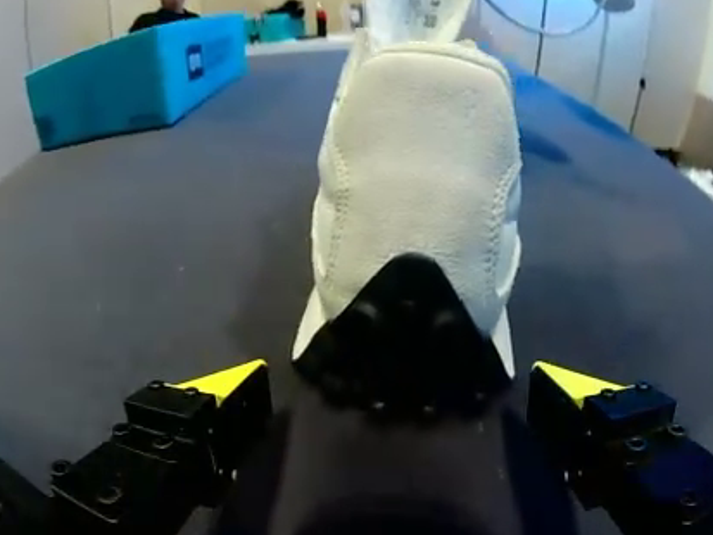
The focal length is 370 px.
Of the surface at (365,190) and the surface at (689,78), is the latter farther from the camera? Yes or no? yes
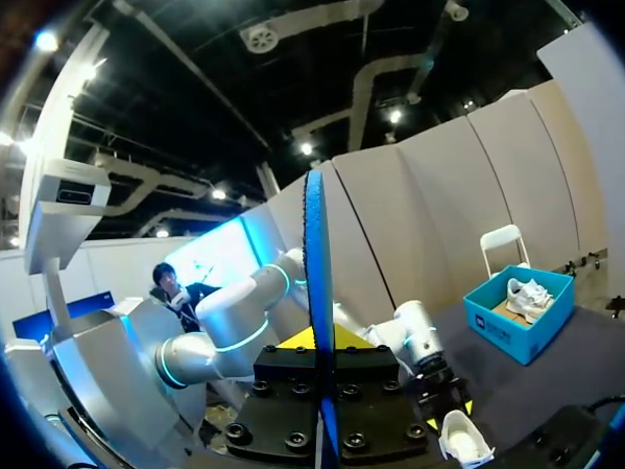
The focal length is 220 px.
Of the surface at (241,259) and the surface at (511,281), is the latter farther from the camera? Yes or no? no
